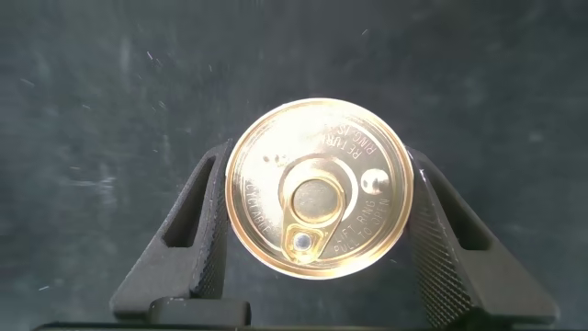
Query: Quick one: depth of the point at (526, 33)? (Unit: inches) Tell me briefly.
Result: In camera coordinates, the point at (526, 33) has a depth of 5.6 inches.
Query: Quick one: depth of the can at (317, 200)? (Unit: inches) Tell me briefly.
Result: In camera coordinates, the can at (317, 200) has a depth of 4.0 inches.
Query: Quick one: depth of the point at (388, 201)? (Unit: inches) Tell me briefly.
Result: In camera coordinates, the point at (388, 201) has a depth of 4.1 inches.
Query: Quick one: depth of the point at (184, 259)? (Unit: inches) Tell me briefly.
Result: In camera coordinates, the point at (184, 259) has a depth of 3.0 inches.
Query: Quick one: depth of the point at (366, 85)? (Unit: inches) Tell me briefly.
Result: In camera coordinates, the point at (366, 85) has a depth of 5.8 inches.
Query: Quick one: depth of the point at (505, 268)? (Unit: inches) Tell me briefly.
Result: In camera coordinates, the point at (505, 268) has a depth of 2.9 inches.
